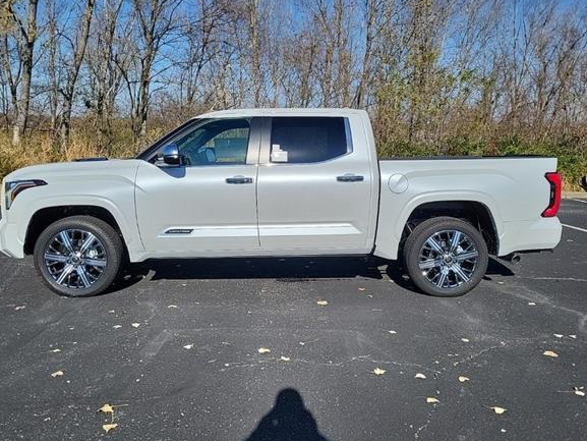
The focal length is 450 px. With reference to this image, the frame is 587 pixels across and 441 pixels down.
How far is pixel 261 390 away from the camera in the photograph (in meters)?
3.02

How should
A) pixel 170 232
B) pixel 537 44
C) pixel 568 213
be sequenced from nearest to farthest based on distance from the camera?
1. pixel 170 232
2. pixel 568 213
3. pixel 537 44

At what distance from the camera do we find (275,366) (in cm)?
334

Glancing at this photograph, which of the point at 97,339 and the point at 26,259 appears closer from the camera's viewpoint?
the point at 97,339

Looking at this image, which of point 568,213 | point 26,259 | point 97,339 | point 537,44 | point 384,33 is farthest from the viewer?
point 537,44

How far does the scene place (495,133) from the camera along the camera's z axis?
16.1 m

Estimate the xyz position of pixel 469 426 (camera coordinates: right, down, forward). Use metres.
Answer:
(1.04, 1.21, 2.68)

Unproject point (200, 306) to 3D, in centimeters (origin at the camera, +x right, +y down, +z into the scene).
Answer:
(-93, 86, 449)

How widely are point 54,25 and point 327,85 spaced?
1310cm

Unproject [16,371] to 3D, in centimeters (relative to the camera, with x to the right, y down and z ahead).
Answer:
(-201, 109, 323)

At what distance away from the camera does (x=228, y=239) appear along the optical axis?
4.54 metres

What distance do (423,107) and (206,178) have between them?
12219mm

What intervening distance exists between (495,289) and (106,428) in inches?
164

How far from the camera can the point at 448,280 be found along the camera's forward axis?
478 cm

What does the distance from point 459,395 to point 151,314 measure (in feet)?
9.15

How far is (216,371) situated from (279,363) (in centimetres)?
47

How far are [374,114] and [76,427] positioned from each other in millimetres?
14858

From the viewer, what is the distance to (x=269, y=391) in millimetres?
3013

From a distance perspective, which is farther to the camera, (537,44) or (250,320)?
(537,44)

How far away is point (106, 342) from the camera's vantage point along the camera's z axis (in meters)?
3.69

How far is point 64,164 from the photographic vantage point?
473cm

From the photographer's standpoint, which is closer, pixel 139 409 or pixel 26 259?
pixel 139 409

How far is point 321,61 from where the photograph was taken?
18443mm
